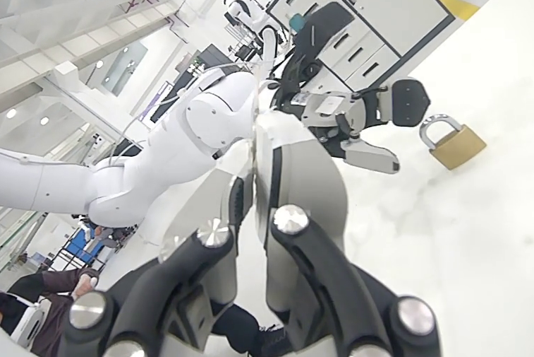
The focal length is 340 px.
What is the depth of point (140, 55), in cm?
526.7
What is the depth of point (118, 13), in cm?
548.3
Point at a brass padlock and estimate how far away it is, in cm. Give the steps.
Position in the image: (460, 145)
Opposite edges: (433, 155), (462, 125)
Size in the image = √((462 − 433)² + (155 − 125)²) = 42 px
Real size ≈ 4.0 cm
Distance from the camera = focal length × real size / size in the image = 340 × 4.0 / 42 = 32.4 cm
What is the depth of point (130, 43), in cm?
530.9
